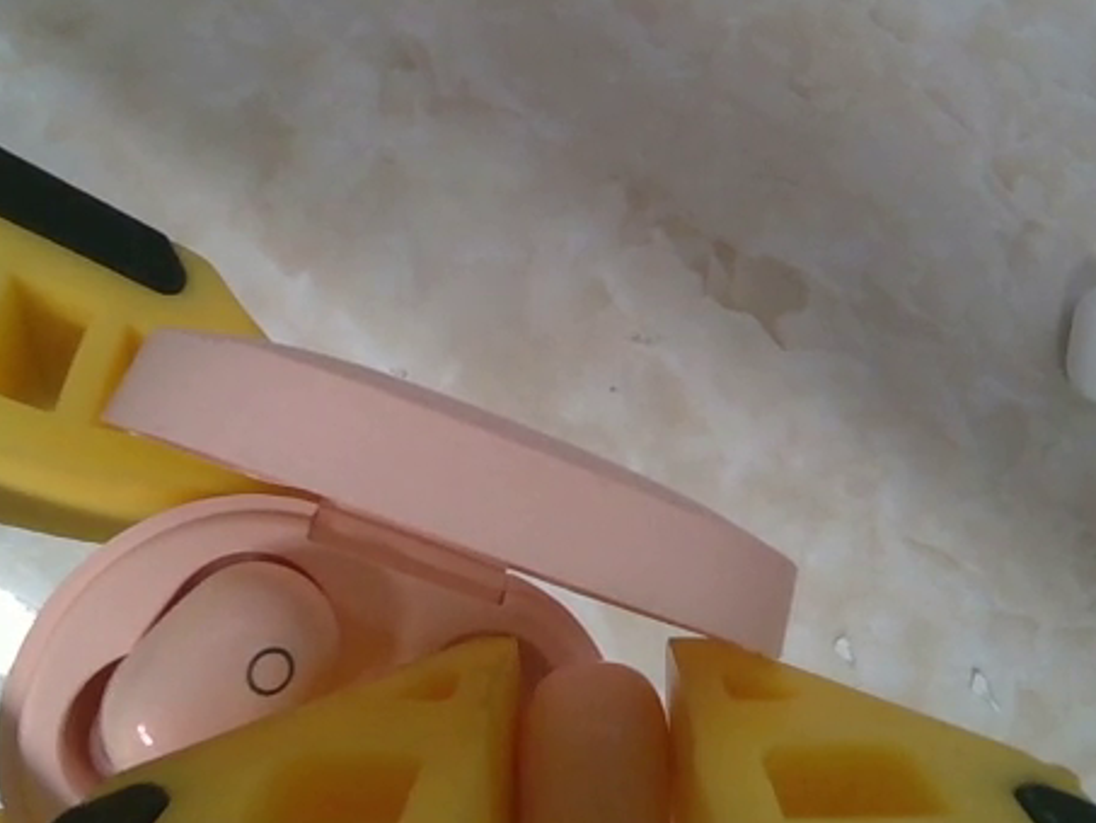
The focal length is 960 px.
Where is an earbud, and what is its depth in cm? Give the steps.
Pixel: (245, 647)
Endpoints: (105, 694), (331, 610)
Span in the image = √((331 - 105)² + (694 - 610)²) = 241 px
Real span ≈ 2.0 cm
Distance = focal length · real span / span in the image = 960 · 2.0 / 241 = 8.0 cm
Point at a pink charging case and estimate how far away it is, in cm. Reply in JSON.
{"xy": [419, 502], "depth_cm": 6.6}
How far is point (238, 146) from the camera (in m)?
0.322
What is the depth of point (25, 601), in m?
0.293
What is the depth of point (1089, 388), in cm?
34.2
